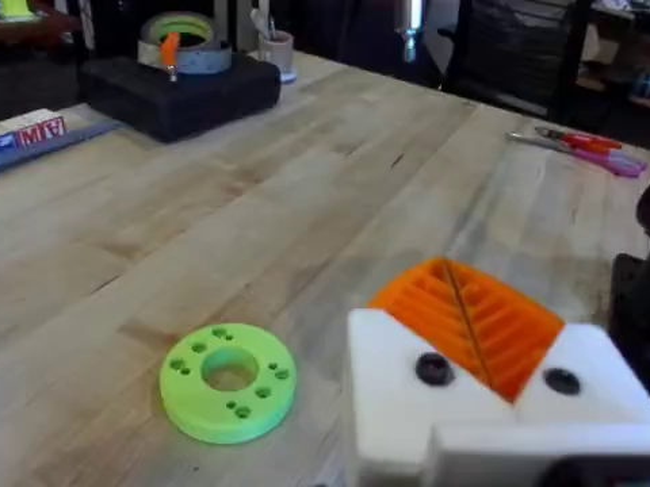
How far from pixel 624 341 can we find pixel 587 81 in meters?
1.651

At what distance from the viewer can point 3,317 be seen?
0.364 meters

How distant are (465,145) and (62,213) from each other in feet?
1.792

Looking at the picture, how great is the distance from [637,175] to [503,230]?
31.6cm

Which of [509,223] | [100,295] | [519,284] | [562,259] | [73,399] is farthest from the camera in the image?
[509,223]

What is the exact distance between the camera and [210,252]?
45.7cm

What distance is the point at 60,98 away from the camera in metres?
2.584

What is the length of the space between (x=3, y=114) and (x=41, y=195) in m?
2.301

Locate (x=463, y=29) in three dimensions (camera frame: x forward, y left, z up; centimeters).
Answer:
(172.7, -48.4, 74.8)

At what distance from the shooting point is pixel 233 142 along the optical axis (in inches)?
25.54

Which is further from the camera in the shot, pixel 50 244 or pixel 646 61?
pixel 646 61

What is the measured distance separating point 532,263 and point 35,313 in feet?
1.491

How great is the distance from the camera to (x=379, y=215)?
21.45 inches

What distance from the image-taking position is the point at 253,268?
1.464 feet

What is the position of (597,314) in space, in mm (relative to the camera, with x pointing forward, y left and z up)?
(452, -251, -65)

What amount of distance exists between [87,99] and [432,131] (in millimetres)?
498

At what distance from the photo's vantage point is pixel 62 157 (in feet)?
1.855

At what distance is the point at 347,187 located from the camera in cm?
59.1

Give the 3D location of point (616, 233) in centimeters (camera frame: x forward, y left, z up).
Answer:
(57.9, -34.3, 1.2)

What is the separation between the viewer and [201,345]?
344mm

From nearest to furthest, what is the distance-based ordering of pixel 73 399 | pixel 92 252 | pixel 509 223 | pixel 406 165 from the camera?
pixel 73 399, pixel 92 252, pixel 509 223, pixel 406 165

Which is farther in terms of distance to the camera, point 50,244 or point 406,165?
point 406,165

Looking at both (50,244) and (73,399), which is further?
(50,244)
